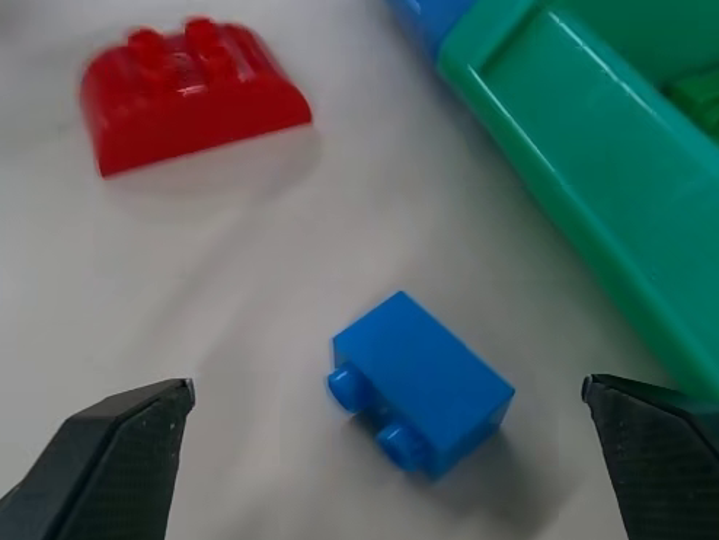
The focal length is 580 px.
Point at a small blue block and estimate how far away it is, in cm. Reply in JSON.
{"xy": [419, 382], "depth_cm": 11.0}
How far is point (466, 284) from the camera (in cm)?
13.8
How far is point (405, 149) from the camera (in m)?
0.168
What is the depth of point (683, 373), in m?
0.099
